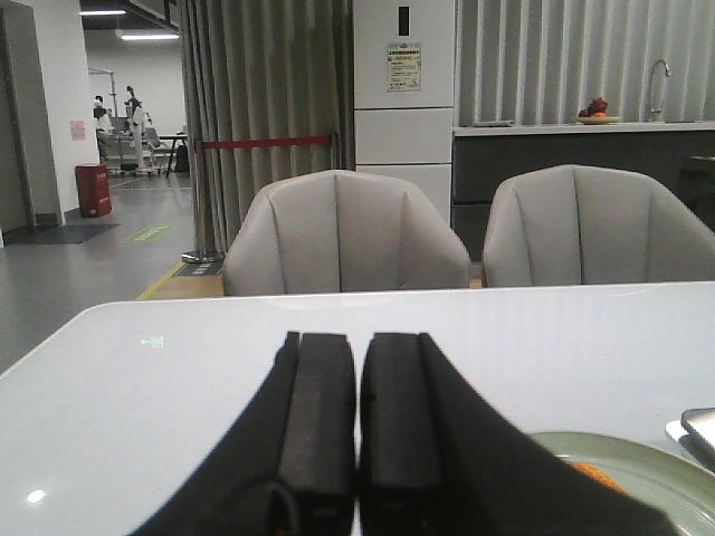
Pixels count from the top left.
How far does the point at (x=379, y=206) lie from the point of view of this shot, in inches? 45.7 in
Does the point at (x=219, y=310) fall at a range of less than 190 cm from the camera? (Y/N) Y
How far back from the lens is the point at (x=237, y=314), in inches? 31.3 in
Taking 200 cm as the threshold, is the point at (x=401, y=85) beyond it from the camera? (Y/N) Y
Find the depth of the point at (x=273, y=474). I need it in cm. 7.0 cm
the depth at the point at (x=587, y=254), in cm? 120.0 cm
